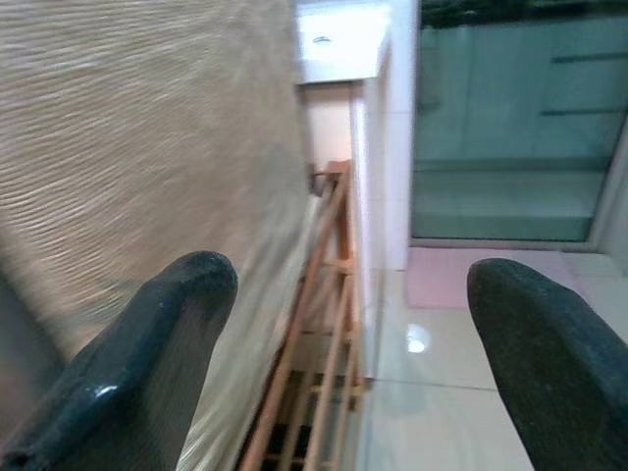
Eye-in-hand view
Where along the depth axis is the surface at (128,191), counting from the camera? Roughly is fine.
about 17 cm
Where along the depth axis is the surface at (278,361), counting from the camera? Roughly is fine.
about 38 cm
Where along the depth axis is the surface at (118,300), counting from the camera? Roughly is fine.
about 17 cm
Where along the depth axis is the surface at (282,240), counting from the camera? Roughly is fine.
about 36 cm
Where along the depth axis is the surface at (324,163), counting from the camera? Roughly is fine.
about 66 cm
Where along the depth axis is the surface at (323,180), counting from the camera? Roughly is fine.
about 61 cm
